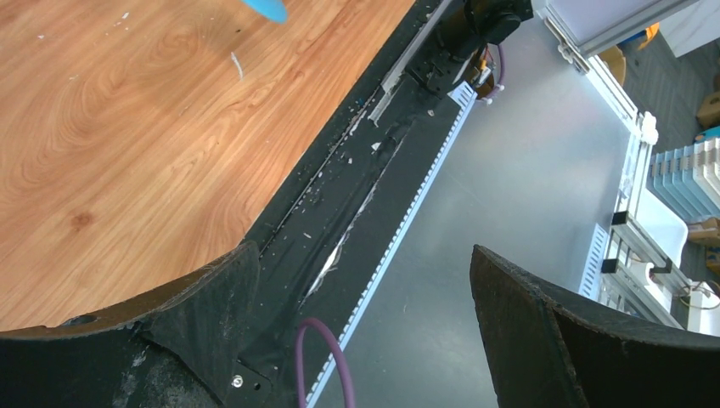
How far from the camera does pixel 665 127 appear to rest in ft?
9.340

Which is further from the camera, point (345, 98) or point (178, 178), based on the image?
point (345, 98)

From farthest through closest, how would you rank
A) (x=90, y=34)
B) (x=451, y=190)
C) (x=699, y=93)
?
(x=699, y=93)
(x=451, y=190)
(x=90, y=34)

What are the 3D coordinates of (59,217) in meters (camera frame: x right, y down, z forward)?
(-0.249, 0.008, 0.294)

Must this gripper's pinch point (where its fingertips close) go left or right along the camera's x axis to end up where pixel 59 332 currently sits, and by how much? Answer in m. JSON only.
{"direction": "left", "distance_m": 0.051}

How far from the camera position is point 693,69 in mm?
3382

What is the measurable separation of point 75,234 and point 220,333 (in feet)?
0.896

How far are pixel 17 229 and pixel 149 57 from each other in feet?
0.608

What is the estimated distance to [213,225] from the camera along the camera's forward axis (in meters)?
0.351

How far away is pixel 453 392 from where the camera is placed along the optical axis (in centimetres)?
44.9

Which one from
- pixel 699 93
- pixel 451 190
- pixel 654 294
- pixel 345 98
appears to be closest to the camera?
pixel 345 98

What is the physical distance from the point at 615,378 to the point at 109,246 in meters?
0.358

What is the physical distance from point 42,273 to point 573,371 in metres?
0.362

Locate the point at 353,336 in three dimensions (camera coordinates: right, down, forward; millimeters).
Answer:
(-14, 140, 398)

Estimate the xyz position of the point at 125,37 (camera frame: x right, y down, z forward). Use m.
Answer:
(-0.227, -0.160, 0.341)

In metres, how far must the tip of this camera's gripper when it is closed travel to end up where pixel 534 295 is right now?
0.072

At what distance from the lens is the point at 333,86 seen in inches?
17.52

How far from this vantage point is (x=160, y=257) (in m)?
0.324

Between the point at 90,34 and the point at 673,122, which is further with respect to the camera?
the point at 673,122

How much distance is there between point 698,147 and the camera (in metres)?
1.621

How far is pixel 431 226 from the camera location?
1.572 feet

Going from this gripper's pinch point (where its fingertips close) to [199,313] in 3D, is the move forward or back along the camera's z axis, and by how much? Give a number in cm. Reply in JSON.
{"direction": "back", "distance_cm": 5.5}

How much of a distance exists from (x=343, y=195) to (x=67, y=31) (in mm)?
295

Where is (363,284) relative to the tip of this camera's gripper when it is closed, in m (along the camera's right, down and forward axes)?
(-0.002, 0.069, 0.265)

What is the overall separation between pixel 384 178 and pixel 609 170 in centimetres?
54.0

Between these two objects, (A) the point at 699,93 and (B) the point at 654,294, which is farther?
(A) the point at 699,93

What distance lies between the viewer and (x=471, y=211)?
0.520 metres
